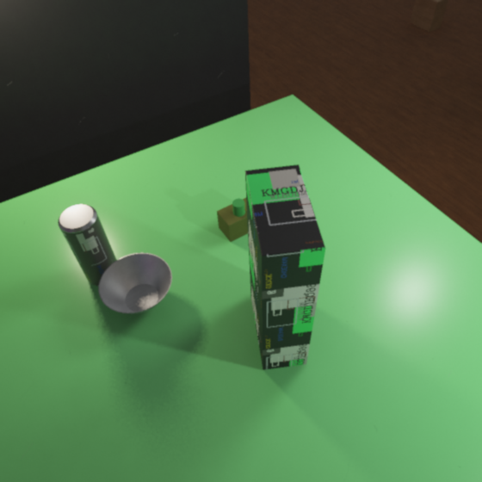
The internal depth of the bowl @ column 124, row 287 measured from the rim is 1.7 in.
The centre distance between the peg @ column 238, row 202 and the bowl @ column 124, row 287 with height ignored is 8.0 in.
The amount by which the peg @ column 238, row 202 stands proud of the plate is 0.9 in.
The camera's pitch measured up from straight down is 40 deg.
